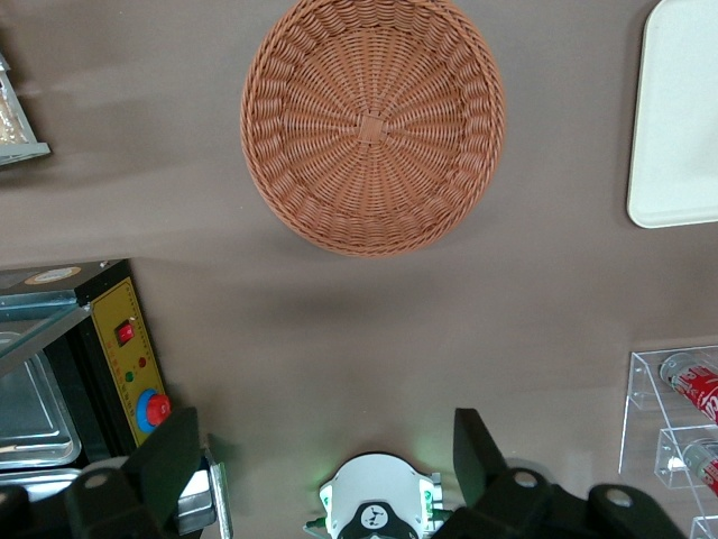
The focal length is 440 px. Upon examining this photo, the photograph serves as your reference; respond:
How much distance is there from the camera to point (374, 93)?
511 millimetres

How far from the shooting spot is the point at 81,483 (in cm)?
10.2

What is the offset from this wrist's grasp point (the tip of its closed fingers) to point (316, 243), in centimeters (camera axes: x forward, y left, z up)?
(36.8, 4.3, 9.2)

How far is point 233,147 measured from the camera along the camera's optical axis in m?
0.546

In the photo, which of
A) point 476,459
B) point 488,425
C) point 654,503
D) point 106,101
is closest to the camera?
point 654,503

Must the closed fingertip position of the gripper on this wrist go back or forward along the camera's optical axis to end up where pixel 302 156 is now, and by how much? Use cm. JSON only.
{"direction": "forward", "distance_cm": 37.5}

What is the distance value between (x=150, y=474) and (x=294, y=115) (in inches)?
18.76

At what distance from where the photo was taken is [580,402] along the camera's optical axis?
666mm

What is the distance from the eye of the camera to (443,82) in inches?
19.79

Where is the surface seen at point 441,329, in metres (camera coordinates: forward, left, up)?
(0.627, -0.114, -0.078)

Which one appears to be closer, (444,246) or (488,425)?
(444,246)

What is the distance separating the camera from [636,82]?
511 millimetres

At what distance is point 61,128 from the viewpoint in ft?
1.783

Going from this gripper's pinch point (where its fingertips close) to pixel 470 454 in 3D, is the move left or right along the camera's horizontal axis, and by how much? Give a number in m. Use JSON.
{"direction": "right", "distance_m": 0.043}

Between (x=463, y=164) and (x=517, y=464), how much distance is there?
1.636 feet

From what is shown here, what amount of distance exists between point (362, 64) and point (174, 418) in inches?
18.46

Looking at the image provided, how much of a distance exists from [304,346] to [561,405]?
1.330 feet

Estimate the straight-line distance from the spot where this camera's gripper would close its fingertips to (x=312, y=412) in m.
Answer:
0.547

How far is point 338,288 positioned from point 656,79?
46.3 centimetres

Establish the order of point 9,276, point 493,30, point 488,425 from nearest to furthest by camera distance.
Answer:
point 493,30 < point 9,276 < point 488,425

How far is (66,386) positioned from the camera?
0.516 meters

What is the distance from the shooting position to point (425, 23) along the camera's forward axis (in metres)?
0.462

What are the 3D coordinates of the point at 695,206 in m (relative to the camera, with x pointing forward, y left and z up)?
(0.557, -0.429, 0.089)

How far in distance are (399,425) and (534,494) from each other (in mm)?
617

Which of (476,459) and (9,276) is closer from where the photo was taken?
(476,459)

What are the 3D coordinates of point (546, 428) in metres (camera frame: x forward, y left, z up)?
(0.683, -0.292, -0.241)

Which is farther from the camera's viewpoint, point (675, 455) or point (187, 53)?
point (675, 455)
